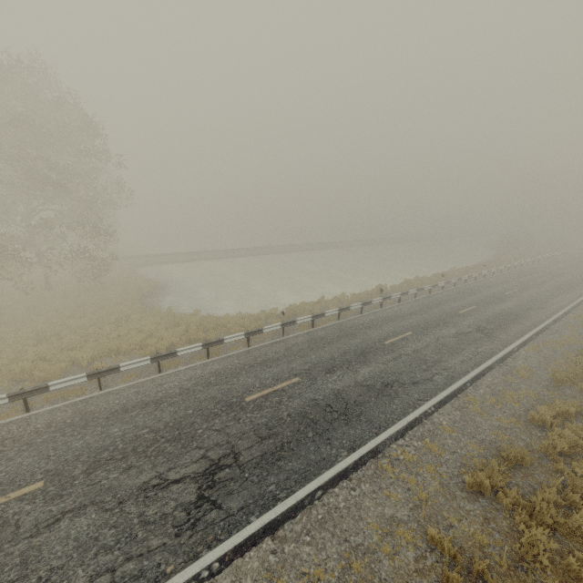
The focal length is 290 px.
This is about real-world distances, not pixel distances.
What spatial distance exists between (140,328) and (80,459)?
31.6ft

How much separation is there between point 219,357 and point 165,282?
740 inches

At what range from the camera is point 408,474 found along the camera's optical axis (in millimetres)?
7230

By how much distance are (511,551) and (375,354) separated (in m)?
7.52

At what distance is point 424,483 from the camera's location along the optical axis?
6.98 meters

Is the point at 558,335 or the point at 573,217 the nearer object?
the point at 558,335

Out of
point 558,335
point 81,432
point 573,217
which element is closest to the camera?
point 81,432

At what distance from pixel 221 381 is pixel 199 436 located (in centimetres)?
282

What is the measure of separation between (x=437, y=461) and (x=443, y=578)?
2772mm

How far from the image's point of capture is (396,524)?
6066 millimetres

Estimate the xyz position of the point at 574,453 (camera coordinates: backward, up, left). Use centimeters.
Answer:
(-772, -428, -749)

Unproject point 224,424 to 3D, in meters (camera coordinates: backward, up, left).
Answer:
(-8.53, -3.91, 1.96)

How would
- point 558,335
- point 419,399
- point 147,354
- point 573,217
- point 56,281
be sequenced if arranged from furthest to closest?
point 573,217, point 56,281, point 558,335, point 147,354, point 419,399

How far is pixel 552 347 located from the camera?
550 inches

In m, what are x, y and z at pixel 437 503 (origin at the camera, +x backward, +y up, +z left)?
(-6.50, -4.73, -3.26)

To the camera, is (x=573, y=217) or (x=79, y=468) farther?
(x=573, y=217)

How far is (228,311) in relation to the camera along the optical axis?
20.4 meters

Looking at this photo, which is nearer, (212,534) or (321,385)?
(212,534)

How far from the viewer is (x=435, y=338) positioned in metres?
14.4

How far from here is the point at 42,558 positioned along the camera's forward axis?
5250 millimetres

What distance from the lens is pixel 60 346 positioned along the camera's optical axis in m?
14.3
